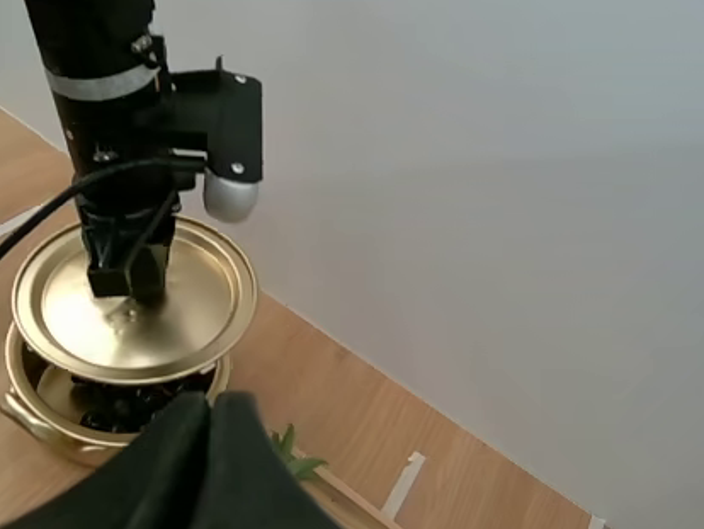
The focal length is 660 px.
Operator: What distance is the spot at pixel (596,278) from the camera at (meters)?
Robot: about 0.515 m
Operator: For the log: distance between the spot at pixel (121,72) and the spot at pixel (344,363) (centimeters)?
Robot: about 40.3 cm
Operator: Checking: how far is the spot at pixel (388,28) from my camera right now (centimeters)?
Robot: about 49.1 cm
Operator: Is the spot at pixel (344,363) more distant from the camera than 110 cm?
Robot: no
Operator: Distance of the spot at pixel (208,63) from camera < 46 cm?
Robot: no
